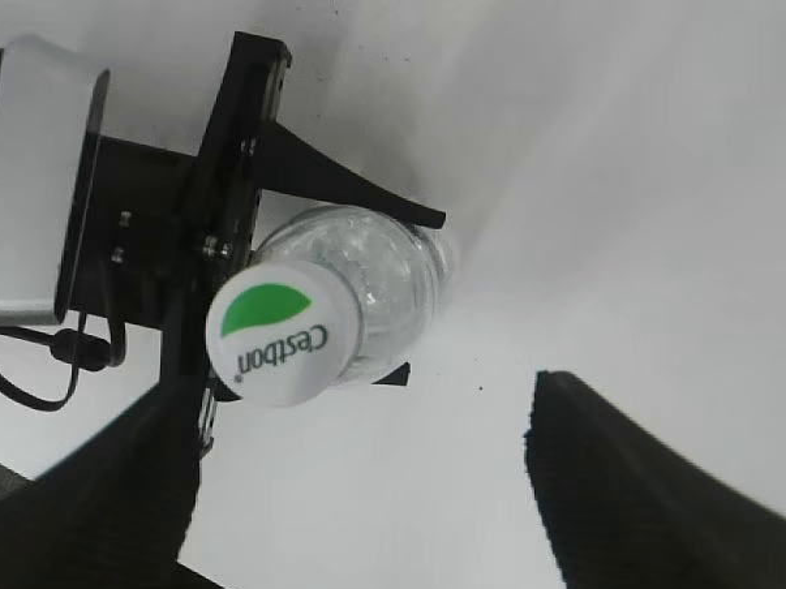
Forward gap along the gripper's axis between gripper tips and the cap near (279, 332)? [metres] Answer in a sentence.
In the pointing direction, the distance still to close between the jaws and the cap near (279, 332) is 0.028 metres.
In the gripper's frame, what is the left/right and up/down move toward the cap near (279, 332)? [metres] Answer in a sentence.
You point straight at the cap near (279, 332) after moving 0.019 metres to the left and 0.005 metres up.
